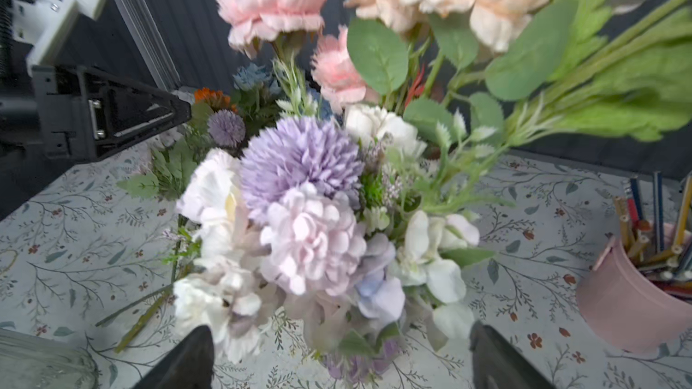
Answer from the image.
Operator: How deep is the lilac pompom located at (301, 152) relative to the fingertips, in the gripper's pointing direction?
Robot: 2.7 in more.
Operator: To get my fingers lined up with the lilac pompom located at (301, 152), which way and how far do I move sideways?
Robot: Best guess: 0.7 in to the left.
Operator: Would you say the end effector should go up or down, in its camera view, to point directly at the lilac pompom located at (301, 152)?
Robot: Up, as the camera sees it.
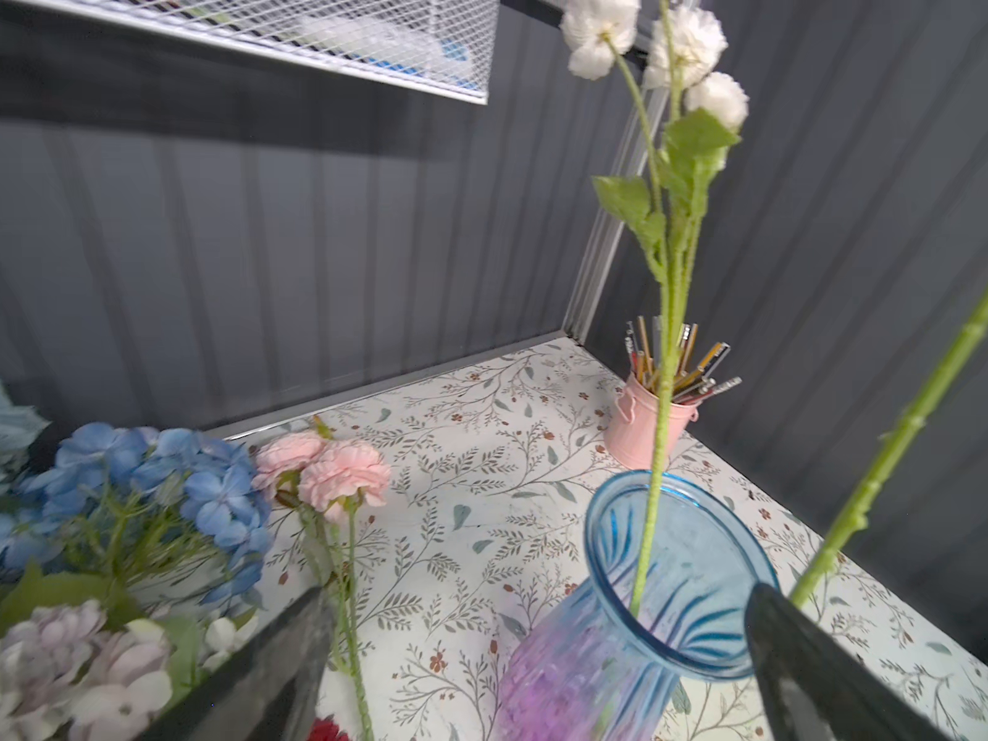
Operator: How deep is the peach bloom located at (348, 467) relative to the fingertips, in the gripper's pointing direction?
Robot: 9.3 in more.
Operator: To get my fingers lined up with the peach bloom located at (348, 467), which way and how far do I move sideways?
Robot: Best guess: 6.5 in to the left.
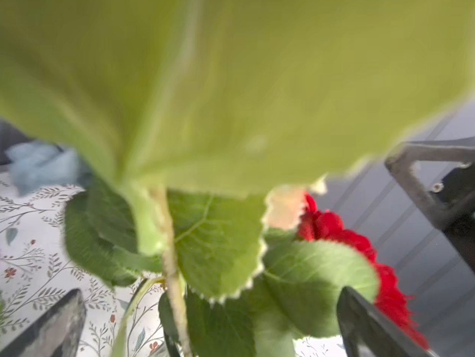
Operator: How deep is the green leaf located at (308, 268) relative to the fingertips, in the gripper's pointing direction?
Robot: 0.4 in more.
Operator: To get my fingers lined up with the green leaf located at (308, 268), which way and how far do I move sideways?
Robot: Best guess: 1.6 in to the right.
